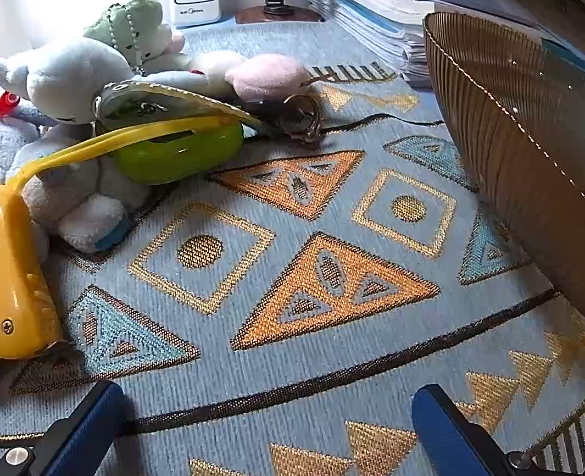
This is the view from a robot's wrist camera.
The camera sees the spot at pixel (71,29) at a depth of 271 mm.
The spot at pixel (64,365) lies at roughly 103 mm from the camera.
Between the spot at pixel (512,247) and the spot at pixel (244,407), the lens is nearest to the spot at pixel (244,407).
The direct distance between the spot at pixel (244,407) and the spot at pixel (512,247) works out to 152 mm.
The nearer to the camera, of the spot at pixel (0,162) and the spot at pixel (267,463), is the spot at pixel (267,463).
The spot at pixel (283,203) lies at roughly 155 mm from the camera.
